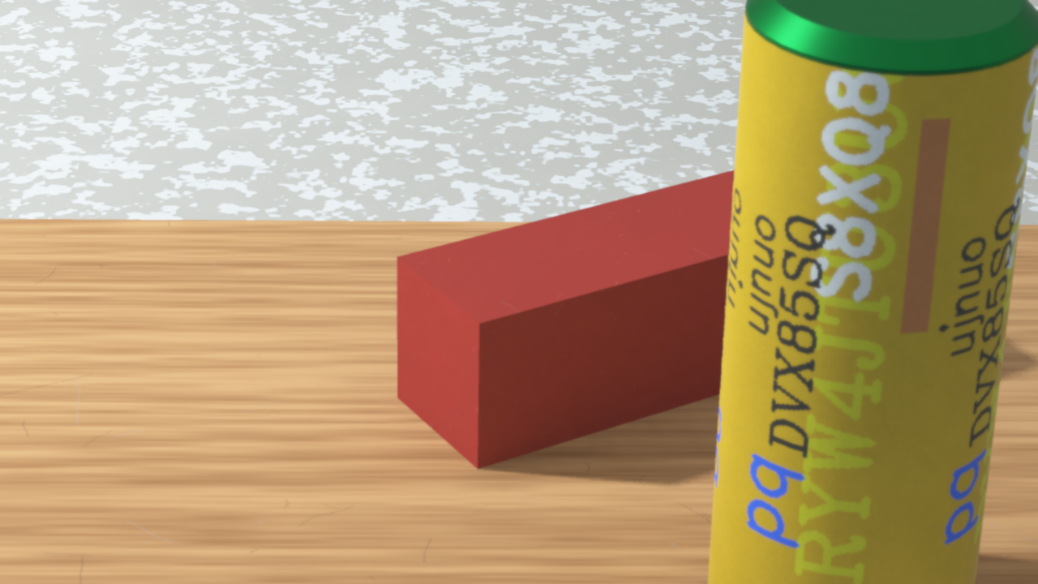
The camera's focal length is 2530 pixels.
Question: Compute the depth of the block seen at <567, 321> in camera coordinates. Give it in cm. Spell it out.
Answer: Fifty-six centimetres

Question: Compute the depth of the spot at <603, 209> in camera coordinates. Give it in cm. Spell it out.
Answer: Fifty-nine centimetres

Question: Compute the depth of the spot at <821, 34> in camera coordinates. Give it in cm. Spell it out.
Answer: Forty-four centimetres

Question: Compute the depth of the spot at <581, 160> in camera coordinates. Give it in cm. Spell it out.
Answer: Seventy-one centimetres

Question: Compute the depth of the spot at <456, 392> in camera coordinates. Give it in cm. Spell it out.
Answer: Fifty-six centimetres

